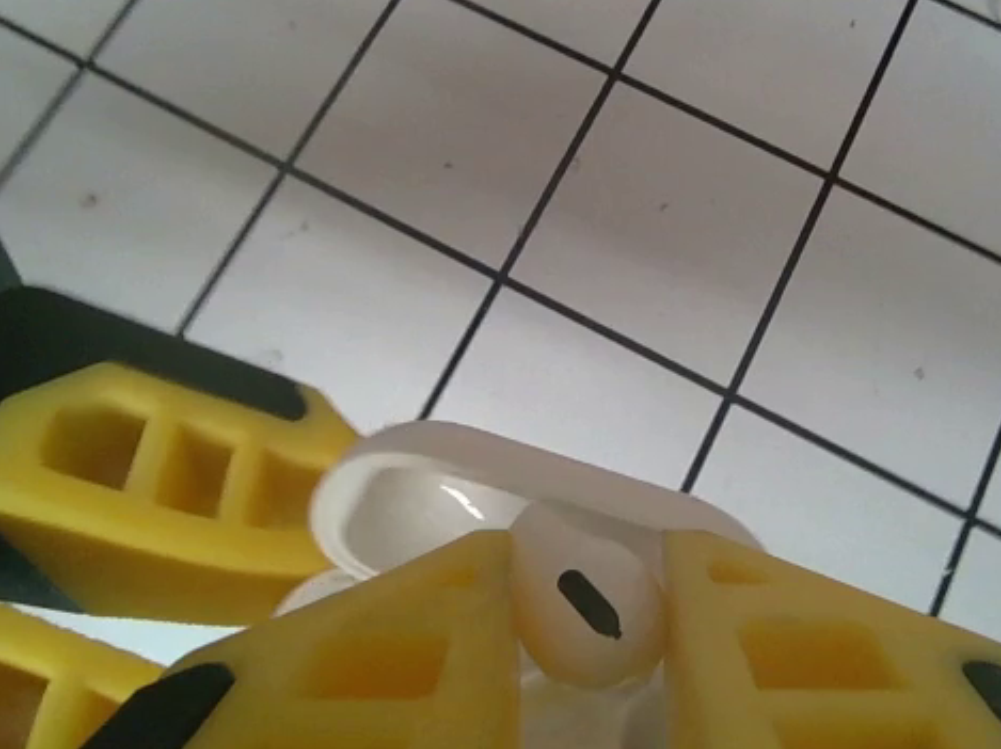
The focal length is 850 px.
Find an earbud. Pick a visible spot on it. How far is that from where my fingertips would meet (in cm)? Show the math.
Where the fingertips would meet: pixel (594, 578), depth ≈ 9.3 cm
Earbud: pixel (577, 600), depth ≈ 8.4 cm
Ahead = object depth - fingertip depth = 8.4 - 9.3 = -0.9 cm
Right of the fingertips ≈ -0.2 cm
Down from the fingertips ≈ -0.1 cm
Total distance = √(ahead² + right² + down²) = √((-0.9)² + (-0.2)² + (-0.1)²) = 0.9 cm
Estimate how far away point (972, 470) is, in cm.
31.8
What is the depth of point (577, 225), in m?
0.34
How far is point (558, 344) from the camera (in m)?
0.33
